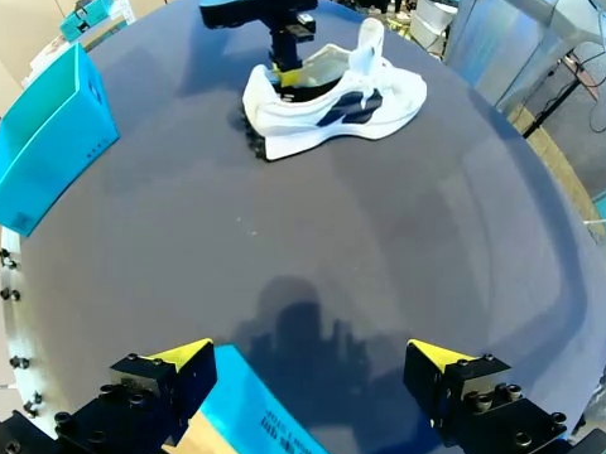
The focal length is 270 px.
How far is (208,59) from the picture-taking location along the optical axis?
1.486 feet

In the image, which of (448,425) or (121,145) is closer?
(448,425)

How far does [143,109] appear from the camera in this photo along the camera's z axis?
0.411 meters

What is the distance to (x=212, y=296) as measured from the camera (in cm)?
29.8

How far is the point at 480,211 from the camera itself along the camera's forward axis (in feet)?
1.099

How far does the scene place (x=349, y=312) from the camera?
29.1cm

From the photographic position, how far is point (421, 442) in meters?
0.229

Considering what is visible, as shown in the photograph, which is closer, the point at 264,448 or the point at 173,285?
the point at 264,448

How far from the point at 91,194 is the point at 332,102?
0.413 metres

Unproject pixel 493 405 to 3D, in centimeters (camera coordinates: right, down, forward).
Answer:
(5.3, 5.0, 4.8)

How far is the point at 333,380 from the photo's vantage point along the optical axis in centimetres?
26.4

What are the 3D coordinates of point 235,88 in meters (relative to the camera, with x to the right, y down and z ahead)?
(-0.119, -0.244, 0.414)

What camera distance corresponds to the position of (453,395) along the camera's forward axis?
6.0 centimetres

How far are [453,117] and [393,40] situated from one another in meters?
0.255

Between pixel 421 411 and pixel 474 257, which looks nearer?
pixel 421 411

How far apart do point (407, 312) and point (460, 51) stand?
864 millimetres

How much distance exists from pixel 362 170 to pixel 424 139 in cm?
12.9

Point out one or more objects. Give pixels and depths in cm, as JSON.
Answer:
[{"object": "shoebox", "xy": [291, 440], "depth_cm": 19.1}, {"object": "shoe", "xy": [340, 100], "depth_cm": 32.2}]
